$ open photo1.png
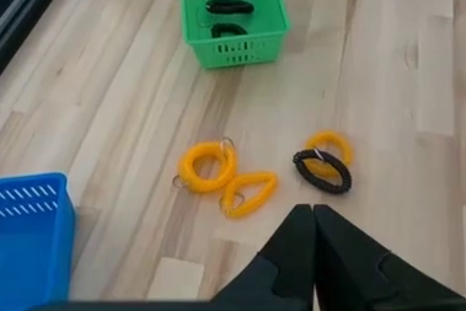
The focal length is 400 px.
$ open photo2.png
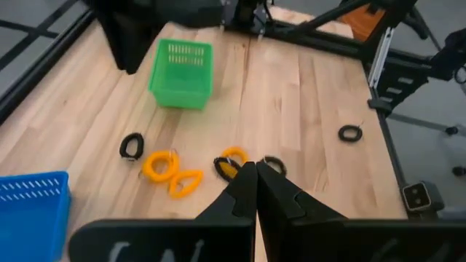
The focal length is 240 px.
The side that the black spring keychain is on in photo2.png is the left.
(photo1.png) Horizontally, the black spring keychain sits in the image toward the right.
